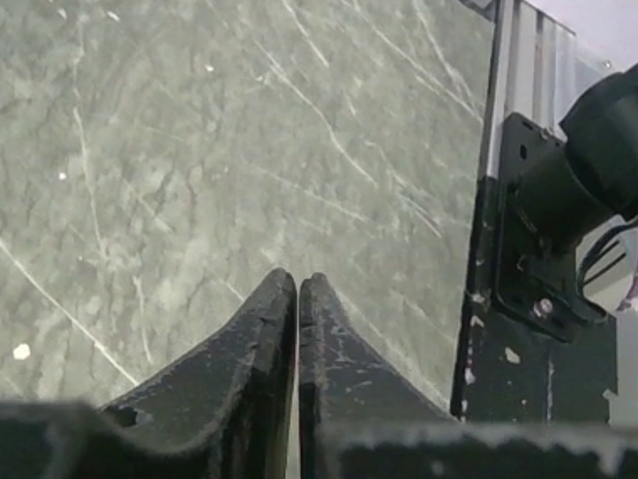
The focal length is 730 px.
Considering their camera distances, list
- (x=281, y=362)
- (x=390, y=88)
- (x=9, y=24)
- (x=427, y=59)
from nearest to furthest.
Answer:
(x=281, y=362) → (x=9, y=24) → (x=390, y=88) → (x=427, y=59)

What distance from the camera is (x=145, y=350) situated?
0.352m

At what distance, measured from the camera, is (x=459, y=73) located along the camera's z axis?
60.6cm

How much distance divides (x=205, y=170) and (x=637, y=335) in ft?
1.133

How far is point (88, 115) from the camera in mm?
403

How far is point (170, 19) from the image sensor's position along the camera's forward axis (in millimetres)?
471

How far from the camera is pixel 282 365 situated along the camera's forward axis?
0.112 metres

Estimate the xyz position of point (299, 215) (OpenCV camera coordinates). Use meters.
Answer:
(-0.012, -0.015, 0.441)

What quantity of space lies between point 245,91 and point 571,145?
8.55 inches

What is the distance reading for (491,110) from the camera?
0.600 m

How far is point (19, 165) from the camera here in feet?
1.204

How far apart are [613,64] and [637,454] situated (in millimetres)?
799

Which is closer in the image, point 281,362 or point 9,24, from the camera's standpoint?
point 281,362

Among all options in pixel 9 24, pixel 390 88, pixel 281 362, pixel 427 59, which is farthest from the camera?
pixel 427 59

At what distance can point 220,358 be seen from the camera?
0.316 feet

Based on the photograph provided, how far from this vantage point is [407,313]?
1.454 ft

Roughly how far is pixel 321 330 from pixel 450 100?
0.499 m

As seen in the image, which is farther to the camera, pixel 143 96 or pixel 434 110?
pixel 434 110

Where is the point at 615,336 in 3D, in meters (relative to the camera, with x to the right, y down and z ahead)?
(0.215, 0.070, 0.526)

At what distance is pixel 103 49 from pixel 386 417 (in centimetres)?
40.0

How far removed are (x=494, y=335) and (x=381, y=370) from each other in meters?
0.391

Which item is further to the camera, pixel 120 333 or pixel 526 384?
pixel 526 384

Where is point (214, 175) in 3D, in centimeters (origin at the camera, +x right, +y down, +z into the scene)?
(-6.1, -3.8, 42.4)
